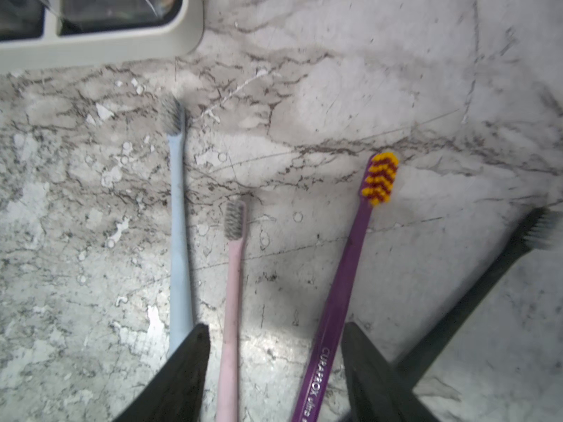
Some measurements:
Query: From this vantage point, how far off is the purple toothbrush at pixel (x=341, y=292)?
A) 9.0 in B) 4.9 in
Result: B
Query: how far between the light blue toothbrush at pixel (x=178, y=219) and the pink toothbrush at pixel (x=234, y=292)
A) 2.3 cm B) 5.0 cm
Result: B
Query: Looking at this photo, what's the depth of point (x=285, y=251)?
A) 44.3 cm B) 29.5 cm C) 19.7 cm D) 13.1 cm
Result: D
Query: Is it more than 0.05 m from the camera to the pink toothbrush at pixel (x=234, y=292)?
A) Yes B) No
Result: A
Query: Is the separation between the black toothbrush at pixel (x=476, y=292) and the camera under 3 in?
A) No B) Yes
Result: A
